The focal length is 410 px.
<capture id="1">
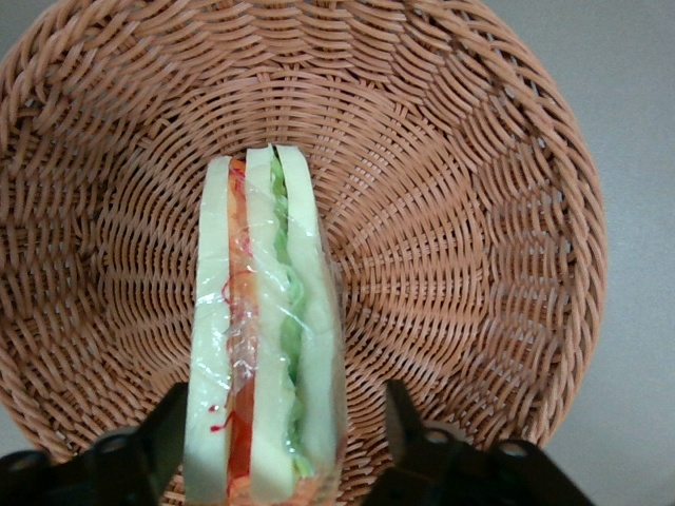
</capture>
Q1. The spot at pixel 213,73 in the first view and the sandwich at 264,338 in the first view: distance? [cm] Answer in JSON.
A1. {"answer_cm": 14.0}

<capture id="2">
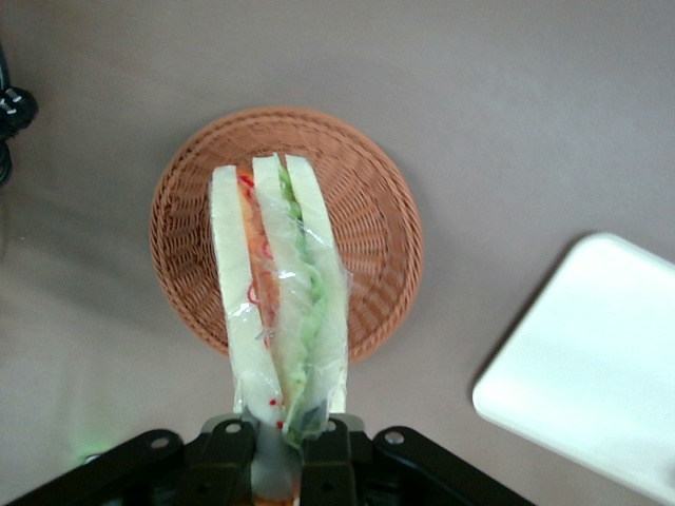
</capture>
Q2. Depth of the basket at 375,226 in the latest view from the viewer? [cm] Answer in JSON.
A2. {"answer_cm": 45.5}

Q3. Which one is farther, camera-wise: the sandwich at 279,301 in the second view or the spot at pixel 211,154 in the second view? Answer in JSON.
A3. {"answer": "spot at pixel 211,154 in the second view"}

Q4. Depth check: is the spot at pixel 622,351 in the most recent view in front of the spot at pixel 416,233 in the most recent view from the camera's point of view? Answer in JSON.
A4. {"answer": false}

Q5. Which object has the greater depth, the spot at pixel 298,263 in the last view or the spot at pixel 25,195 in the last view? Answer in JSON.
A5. {"answer": "spot at pixel 25,195 in the last view"}

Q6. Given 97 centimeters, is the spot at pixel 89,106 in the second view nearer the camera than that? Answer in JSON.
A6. {"answer": true}

